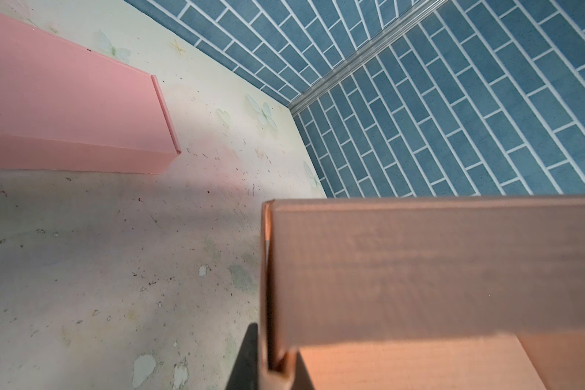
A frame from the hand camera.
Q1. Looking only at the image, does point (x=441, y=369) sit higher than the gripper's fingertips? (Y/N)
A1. N

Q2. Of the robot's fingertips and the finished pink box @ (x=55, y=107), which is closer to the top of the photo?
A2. the finished pink box @ (x=55, y=107)

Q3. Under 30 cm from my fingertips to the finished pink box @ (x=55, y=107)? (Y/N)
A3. Y

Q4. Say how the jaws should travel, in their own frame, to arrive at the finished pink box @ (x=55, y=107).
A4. 16.1 cm left, 5.7 cm up and 13.8 cm forward

